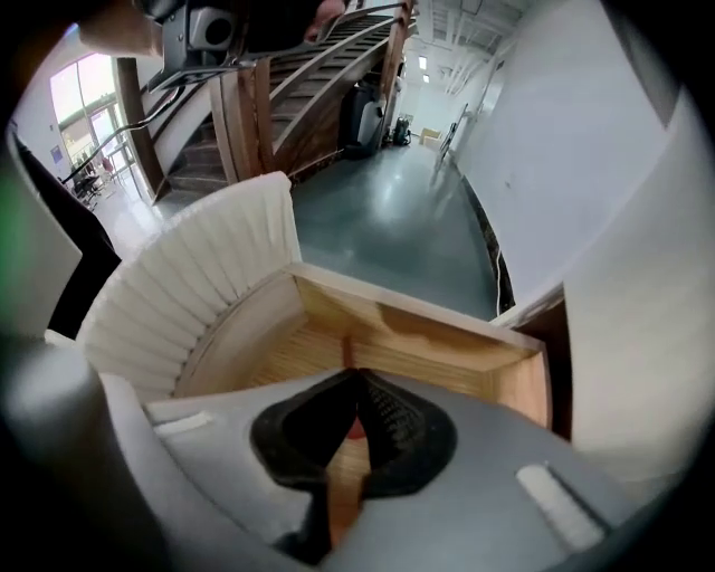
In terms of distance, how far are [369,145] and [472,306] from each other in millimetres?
1837

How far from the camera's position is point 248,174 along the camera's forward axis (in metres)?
0.528

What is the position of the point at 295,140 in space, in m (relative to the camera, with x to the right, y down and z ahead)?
(-0.394, -0.912, 0.835)

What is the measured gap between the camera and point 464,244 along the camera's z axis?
1.054 m

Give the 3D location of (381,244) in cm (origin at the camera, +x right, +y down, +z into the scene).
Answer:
(12.9, -22.3, 90.5)

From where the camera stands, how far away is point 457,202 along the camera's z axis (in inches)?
56.91

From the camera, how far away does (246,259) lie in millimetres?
127

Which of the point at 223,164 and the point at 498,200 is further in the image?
the point at 498,200

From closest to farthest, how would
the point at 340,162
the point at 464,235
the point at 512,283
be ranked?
the point at 512,283, the point at 464,235, the point at 340,162

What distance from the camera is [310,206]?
980 millimetres

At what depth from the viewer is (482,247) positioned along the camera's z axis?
1.082 meters

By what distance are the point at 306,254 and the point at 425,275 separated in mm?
603

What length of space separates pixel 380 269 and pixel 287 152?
2.997ft

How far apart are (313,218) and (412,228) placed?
622 mm

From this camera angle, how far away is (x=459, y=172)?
2189mm

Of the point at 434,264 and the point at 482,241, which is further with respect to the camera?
the point at 482,241

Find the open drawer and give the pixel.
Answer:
[447, 341]

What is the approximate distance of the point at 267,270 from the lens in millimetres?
149
